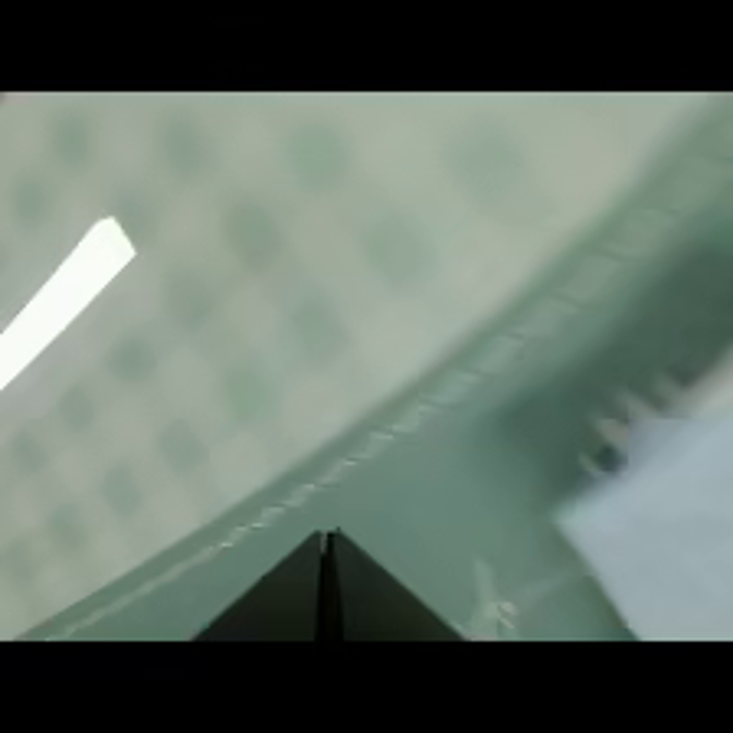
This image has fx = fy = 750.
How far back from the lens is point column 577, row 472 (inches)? About 17.1 inches
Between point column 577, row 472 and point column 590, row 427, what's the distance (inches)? About 1.1 inches
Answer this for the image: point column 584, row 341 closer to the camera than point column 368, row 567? No
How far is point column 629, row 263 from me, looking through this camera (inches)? About 16.6 inches
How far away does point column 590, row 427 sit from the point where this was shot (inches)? About 17.0 inches
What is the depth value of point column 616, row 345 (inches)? About 16.8 inches
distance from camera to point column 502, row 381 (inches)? About 18.0 inches
